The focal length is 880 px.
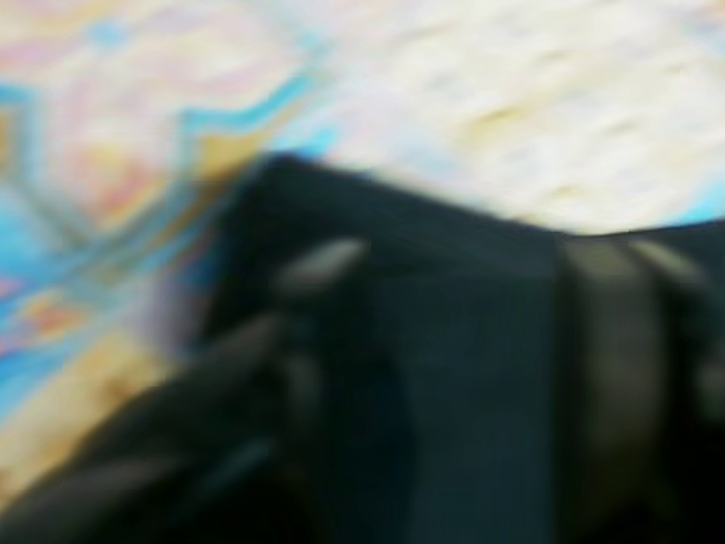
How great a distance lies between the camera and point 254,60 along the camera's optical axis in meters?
0.23

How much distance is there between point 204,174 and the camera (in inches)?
8.57

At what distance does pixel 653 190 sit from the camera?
25.3 centimetres

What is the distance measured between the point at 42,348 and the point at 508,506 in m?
0.11

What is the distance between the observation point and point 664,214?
0.831ft

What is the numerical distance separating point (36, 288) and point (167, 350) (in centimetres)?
3.0

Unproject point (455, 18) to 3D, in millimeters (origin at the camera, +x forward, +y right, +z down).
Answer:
(243, 26, -68)

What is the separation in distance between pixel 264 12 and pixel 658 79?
116 mm

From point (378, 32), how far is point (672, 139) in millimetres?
93

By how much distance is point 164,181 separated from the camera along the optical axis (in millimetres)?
215

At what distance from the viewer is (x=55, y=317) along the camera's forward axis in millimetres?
204

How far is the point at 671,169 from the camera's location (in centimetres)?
25.6

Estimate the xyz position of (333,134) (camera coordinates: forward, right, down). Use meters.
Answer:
(0.228, -0.006, -0.034)

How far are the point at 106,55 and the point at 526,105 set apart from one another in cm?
10.7

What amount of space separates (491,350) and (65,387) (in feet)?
0.31

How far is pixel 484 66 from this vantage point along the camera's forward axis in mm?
243

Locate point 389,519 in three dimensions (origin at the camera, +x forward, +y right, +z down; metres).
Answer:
(0.197, 0.007, 0.056)

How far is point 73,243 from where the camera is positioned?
0.680ft
